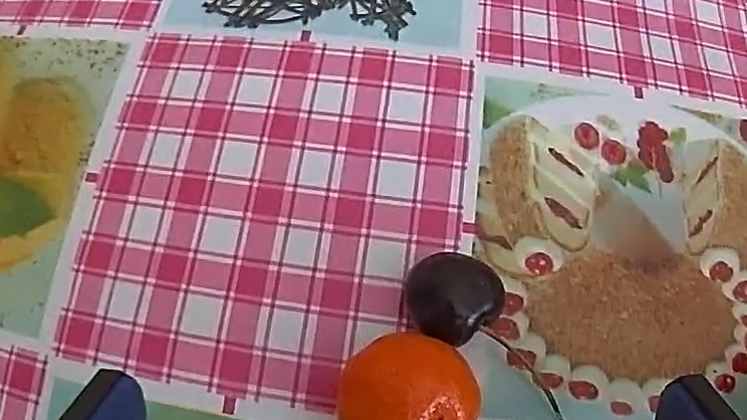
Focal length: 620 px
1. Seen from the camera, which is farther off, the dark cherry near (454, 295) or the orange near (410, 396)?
That would be the dark cherry.
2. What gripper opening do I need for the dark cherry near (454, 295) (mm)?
My estimate is 25 millimeters.
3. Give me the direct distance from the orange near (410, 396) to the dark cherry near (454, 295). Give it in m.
That's roughly 0.032 meters.
